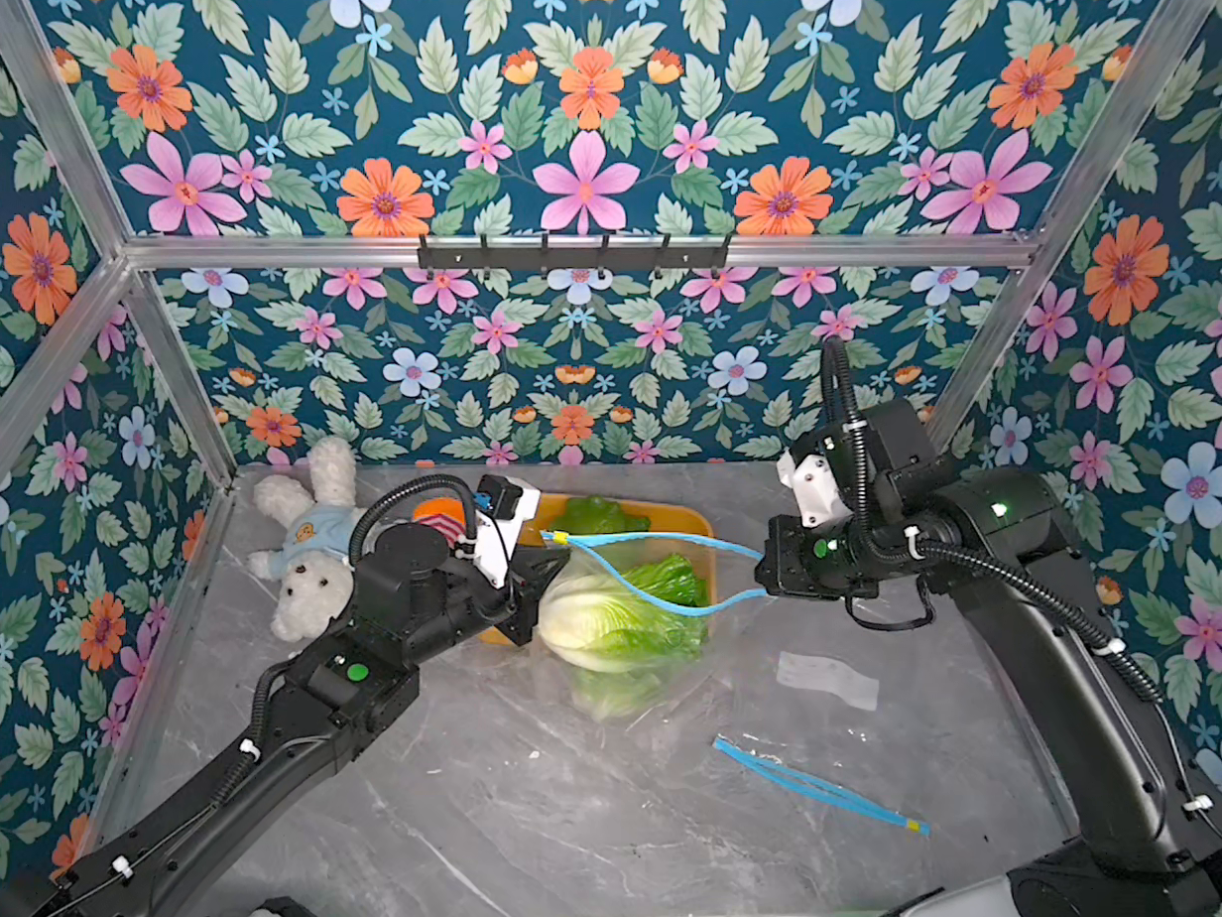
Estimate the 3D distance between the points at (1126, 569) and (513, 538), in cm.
74.1
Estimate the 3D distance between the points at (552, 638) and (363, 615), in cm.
26.1
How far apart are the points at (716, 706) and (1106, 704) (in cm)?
56.6
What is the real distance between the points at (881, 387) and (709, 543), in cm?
62.6
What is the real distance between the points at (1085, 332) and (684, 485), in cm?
56.2
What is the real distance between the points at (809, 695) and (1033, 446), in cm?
46.2
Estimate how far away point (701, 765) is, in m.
0.908
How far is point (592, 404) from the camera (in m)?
1.163
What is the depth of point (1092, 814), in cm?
43.0
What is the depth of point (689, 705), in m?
0.961
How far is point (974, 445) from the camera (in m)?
1.121
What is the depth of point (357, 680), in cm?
54.5
